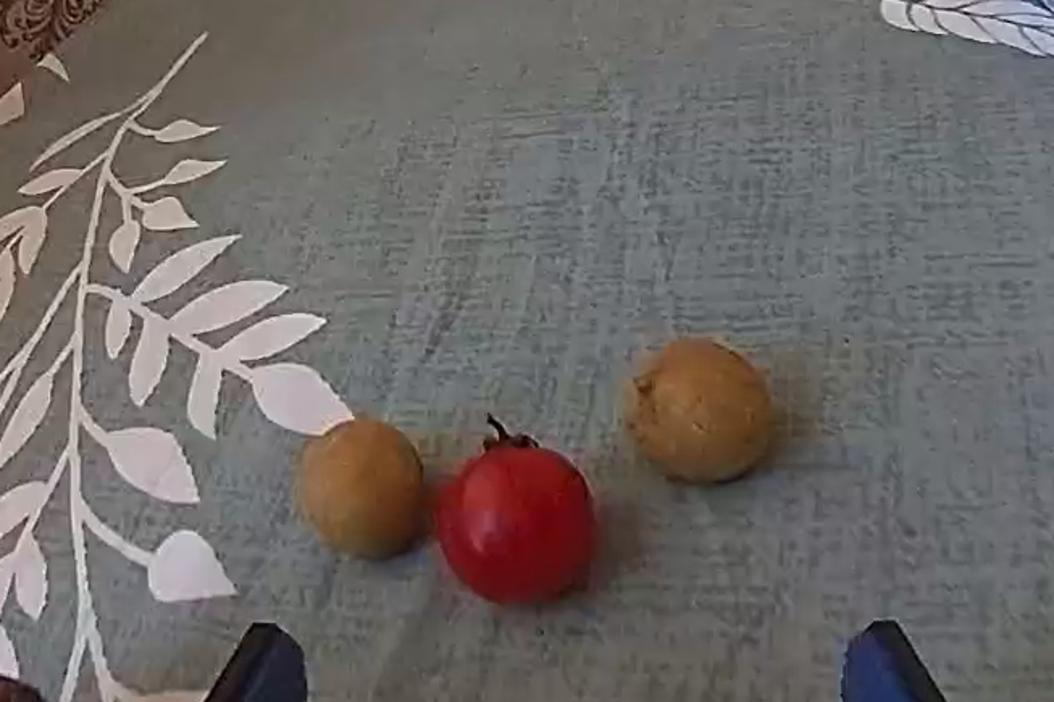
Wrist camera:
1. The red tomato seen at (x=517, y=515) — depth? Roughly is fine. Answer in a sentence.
As far as I can tell, the red tomato seen at (x=517, y=515) is 17 cm from the camera.
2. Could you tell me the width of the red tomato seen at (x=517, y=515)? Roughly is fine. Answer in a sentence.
To fit around the red tomato seen at (x=517, y=515), the fingers should spread 3 cm.
